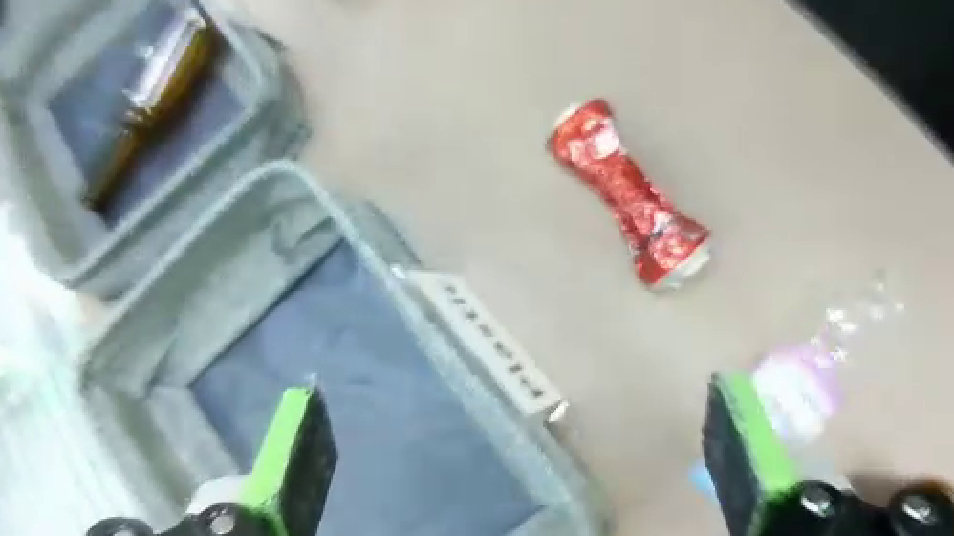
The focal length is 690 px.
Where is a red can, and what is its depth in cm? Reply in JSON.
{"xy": [626, 192], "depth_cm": 41.5}
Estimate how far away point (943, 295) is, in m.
0.400
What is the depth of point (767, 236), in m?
0.435
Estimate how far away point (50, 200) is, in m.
0.511
